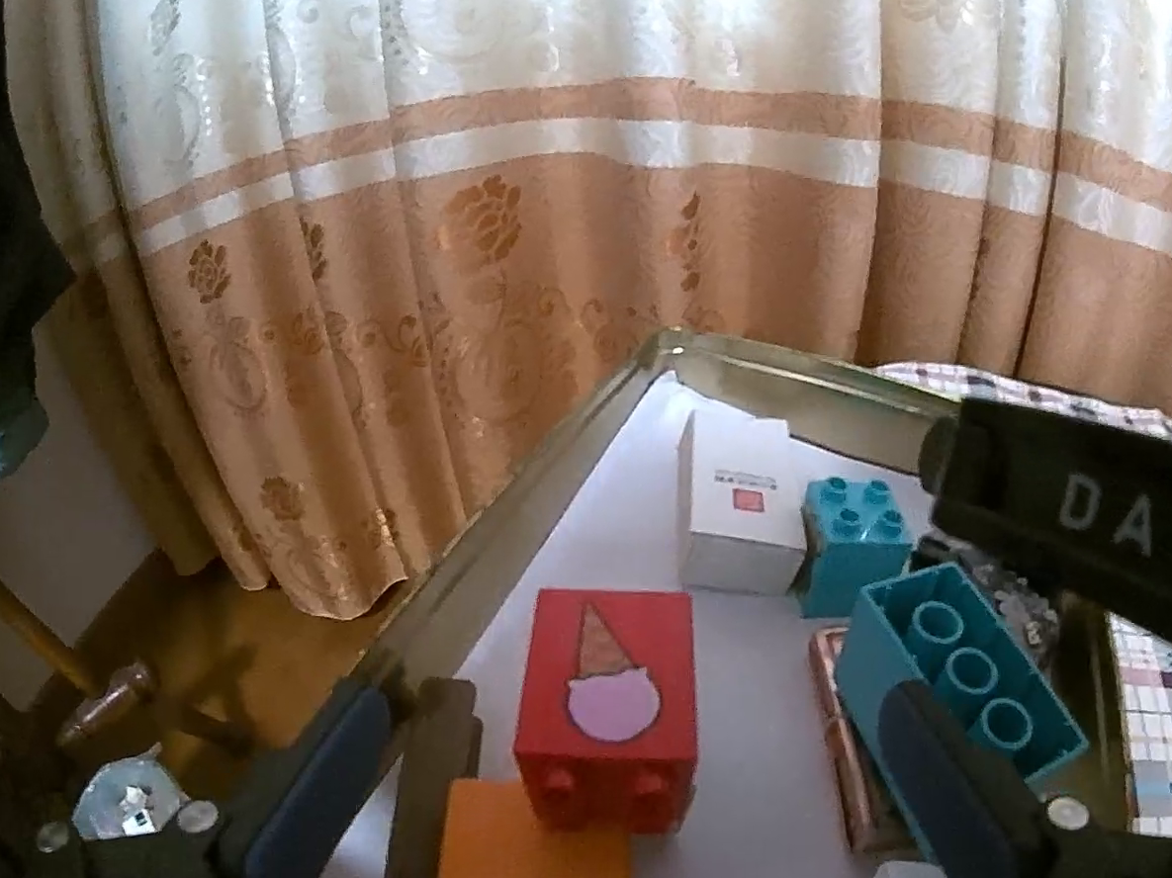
<question>is the red brick at <608, 711> over 70 millimetres wide</question>
<answer>No.</answer>
<question>Give me the depth of the red brick at <608, 711>.</question>
<answer>101 millimetres.</answer>
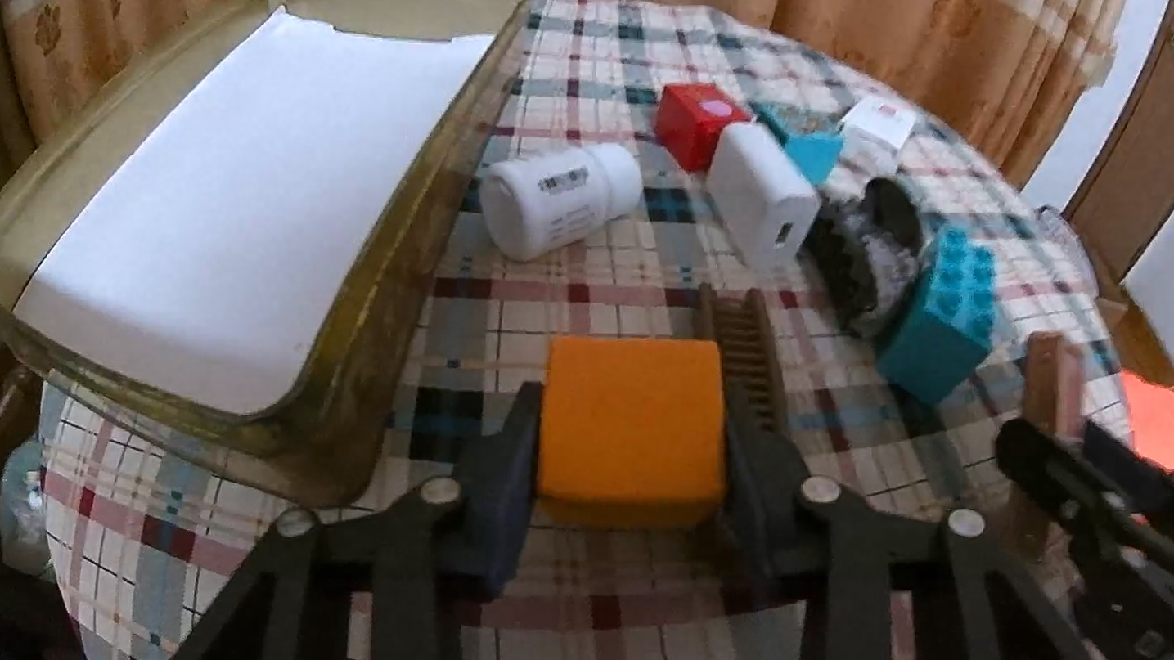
<question>Give me the depth of the dark brown ridged wooden comb at <748, 356>.</question>
<answer>153 millimetres.</answer>
